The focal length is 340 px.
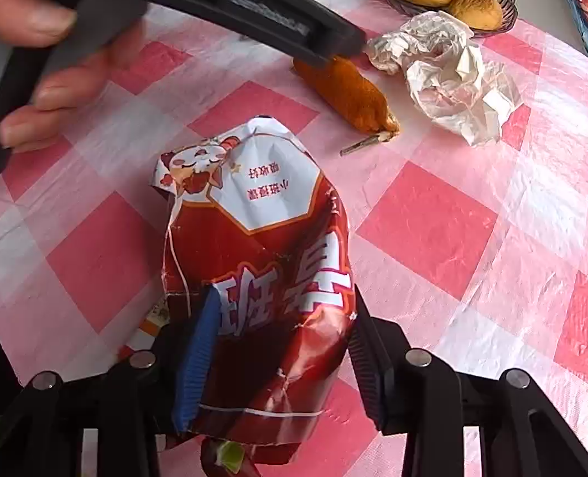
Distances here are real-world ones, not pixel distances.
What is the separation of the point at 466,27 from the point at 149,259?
24.0cm

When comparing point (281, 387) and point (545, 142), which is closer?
point (281, 387)

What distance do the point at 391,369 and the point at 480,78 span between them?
176mm

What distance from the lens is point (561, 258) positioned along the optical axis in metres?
0.136

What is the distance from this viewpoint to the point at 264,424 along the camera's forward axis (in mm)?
84

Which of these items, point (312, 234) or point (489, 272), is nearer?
point (312, 234)

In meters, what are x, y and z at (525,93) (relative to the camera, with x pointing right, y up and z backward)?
(0.174, 0.103, -0.193)

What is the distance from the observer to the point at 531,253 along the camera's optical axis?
13.9cm

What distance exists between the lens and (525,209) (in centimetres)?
15.1

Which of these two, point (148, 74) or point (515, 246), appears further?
point (148, 74)

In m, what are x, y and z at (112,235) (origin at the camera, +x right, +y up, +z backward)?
(-0.089, 0.000, -0.151)

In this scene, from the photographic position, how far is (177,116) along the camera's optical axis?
18.6cm

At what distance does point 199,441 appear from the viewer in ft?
0.357

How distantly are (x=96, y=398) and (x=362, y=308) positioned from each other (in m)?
0.080

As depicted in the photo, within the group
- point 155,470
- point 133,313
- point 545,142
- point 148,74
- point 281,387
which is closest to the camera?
point 155,470

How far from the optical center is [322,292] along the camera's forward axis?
96 mm

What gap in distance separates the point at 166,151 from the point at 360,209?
0.356ft

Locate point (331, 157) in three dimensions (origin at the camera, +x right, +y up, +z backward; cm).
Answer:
(1.9, 4.1, -16.9)

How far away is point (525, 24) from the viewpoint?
246 mm

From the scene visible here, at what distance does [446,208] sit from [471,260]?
2.9 cm

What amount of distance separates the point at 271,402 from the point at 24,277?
0.486 ft

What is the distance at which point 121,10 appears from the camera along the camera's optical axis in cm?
9.7

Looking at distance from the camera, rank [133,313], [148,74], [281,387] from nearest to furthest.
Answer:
[281,387] → [133,313] → [148,74]
